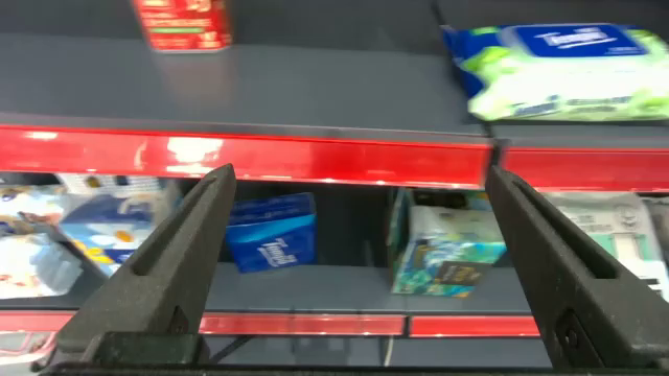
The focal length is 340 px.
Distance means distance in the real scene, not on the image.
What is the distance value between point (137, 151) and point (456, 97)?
29.5 cm

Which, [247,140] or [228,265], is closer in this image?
[247,140]

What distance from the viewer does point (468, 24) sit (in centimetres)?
43.2

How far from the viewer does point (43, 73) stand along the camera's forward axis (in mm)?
334

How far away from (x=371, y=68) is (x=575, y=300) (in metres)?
0.318

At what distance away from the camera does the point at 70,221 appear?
1.599 feet

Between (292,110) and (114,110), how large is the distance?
0.157 metres

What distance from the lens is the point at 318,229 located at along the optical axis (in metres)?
0.725

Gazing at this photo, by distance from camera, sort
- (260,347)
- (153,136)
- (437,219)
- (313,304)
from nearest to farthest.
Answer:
(153,136)
(437,219)
(313,304)
(260,347)

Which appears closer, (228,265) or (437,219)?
(437,219)

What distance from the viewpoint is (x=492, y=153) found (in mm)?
298

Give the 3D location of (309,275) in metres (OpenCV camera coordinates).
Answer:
(-0.044, 0.165, 0.658)

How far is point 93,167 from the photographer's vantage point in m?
0.294

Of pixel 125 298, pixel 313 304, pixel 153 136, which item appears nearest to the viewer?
pixel 125 298

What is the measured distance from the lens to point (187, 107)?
0.305 m

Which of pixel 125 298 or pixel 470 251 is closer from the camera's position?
pixel 125 298

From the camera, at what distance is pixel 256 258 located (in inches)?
24.65

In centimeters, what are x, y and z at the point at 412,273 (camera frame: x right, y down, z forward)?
(13.1, 13.8, 56.5)

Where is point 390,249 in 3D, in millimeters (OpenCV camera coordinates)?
(111, 115, 662)

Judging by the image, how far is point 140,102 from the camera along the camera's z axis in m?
0.308

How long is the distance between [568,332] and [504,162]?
24.4 centimetres

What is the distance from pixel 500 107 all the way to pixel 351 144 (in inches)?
5.21

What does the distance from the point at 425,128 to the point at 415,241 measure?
0.233 metres
